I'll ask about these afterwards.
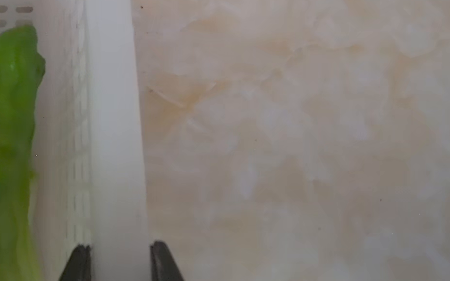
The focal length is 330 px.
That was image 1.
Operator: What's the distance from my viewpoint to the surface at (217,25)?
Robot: 8.7in.
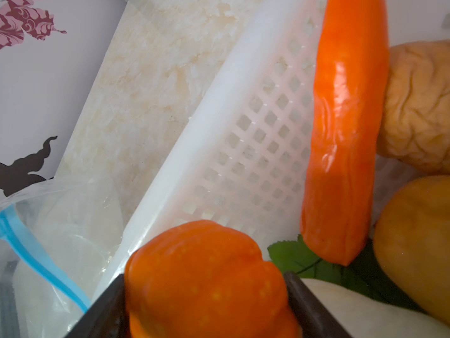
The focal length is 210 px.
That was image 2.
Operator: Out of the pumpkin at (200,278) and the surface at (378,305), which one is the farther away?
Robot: The surface at (378,305).
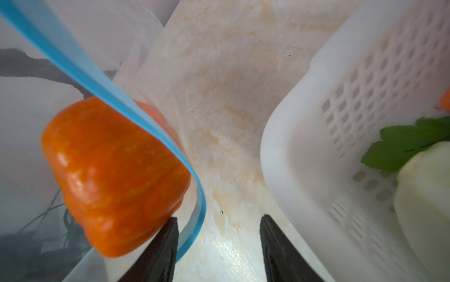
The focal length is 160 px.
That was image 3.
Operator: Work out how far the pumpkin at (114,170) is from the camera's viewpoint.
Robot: 2.8in.
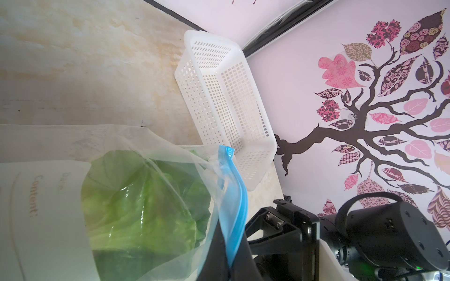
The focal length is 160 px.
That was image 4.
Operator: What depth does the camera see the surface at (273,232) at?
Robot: 7.1in.
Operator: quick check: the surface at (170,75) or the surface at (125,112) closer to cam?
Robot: The surface at (125,112).
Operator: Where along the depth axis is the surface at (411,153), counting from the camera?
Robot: 21.1in.
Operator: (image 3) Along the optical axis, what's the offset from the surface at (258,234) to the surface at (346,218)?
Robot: -3.5in.
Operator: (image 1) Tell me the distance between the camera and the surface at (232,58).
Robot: 8.7in.
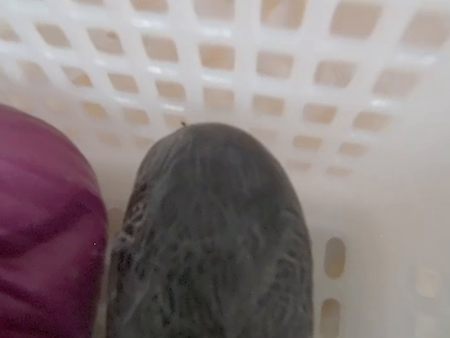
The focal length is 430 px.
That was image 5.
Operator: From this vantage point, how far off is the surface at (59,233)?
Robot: 3.1in.
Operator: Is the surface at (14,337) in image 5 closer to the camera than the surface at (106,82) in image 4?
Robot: Yes.
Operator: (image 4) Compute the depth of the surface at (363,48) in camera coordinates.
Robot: 22.6in.
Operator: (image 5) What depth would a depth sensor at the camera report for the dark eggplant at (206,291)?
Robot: 2.7in.
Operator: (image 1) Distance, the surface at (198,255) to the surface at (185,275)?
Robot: 0.5in.
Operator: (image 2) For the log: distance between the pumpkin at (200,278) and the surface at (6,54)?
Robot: 24.1in.
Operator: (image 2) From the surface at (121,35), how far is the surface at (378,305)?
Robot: 22.4in.
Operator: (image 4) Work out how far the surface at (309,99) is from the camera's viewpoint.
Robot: 27.2in.
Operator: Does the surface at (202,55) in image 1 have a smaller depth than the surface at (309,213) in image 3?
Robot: No.
